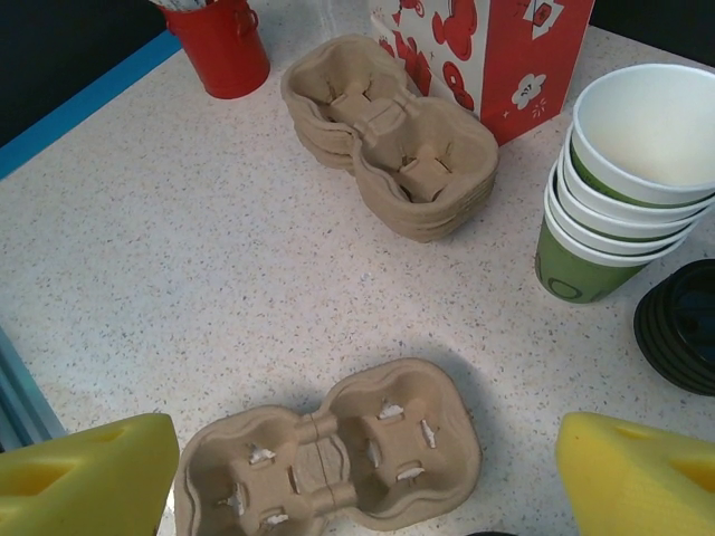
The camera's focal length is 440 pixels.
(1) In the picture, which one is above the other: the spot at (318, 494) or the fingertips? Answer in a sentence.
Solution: In the picture, the fingertips are above the spot at (318, 494).
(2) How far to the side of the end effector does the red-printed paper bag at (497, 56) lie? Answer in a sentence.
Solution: The TCP must translate sideways to align with the red-printed paper bag, by 11 centimetres to the right.
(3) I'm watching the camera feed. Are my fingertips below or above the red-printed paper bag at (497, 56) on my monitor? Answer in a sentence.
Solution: In the picture, the fingertips are below the red-printed paper bag at (497, 56).
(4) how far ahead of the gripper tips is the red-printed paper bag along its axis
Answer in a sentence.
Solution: The approach-axis offset between the TCP and the red-printed paper bag is 33 centimetres.
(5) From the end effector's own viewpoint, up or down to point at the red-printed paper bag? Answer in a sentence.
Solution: Per the wrist feed, pointing the jaws at the red-printed paper bag needs a move up.
